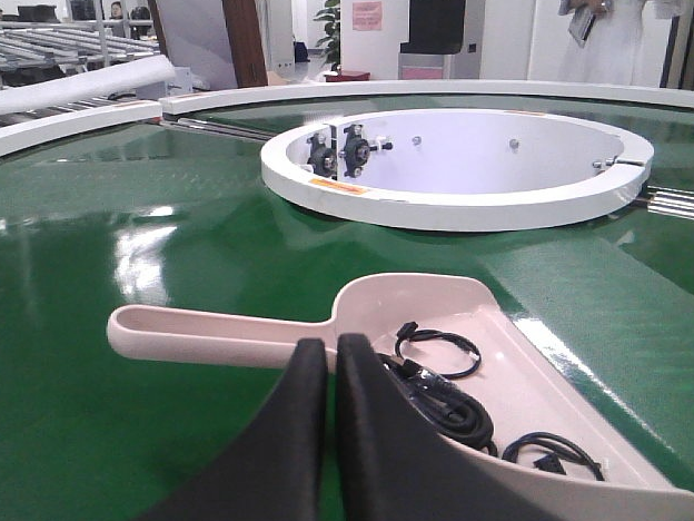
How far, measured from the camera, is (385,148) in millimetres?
1117

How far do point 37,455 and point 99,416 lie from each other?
0.04 meters

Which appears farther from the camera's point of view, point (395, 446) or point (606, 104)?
point (606, 104)

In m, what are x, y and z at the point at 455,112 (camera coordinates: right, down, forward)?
(0.224, -0.306, 1.138)

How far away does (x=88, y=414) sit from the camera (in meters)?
0.35

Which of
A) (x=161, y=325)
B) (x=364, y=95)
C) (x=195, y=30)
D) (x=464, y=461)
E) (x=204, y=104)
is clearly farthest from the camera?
(x=195, y=30)

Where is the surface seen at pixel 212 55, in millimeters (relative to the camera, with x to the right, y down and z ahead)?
(-482, -736, 1932)

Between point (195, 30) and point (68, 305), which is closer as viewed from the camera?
point (68, 305)

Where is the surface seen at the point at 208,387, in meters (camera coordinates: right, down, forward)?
(-0.095, 0.087, 0.379)

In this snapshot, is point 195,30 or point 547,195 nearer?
point 547,195

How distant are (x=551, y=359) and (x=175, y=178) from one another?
0.62m

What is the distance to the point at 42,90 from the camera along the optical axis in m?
1.50

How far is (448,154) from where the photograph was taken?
3.764ft

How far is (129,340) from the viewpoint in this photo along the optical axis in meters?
0.27

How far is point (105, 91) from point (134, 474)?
153.8cm

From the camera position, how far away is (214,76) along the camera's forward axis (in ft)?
6.48

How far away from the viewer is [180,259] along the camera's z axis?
0.57 m

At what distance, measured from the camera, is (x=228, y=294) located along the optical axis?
19.74 inches

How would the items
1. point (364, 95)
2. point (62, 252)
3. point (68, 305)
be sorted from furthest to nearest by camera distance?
1. point (364, 95)
2. point (62, 252)
3. point (68, 305)

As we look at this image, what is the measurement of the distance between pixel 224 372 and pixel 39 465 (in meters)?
0.12

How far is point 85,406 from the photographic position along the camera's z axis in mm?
361

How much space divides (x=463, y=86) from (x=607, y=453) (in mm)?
1467

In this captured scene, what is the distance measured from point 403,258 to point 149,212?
344 millimetres
